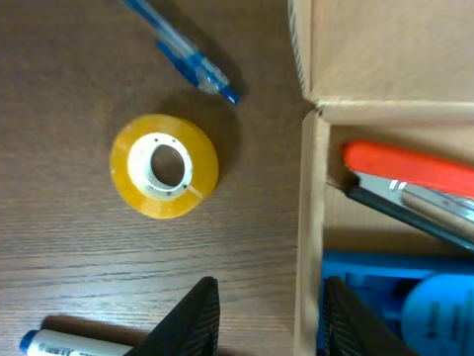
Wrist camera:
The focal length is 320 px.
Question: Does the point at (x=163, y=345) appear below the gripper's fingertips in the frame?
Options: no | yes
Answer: yes

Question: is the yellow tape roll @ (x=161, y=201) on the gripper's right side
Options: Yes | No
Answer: No

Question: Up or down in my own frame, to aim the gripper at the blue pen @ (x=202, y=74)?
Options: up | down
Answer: up

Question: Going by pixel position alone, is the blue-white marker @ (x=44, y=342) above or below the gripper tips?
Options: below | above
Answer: below

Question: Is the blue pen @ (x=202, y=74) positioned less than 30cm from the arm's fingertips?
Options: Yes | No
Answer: Yes

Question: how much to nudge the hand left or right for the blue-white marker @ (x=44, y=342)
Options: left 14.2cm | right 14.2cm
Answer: left 14.2cm

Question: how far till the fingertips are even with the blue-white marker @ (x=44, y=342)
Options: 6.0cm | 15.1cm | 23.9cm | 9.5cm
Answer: 6.0cm

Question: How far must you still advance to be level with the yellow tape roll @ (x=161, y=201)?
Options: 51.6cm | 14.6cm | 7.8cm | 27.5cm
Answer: 7.8cm

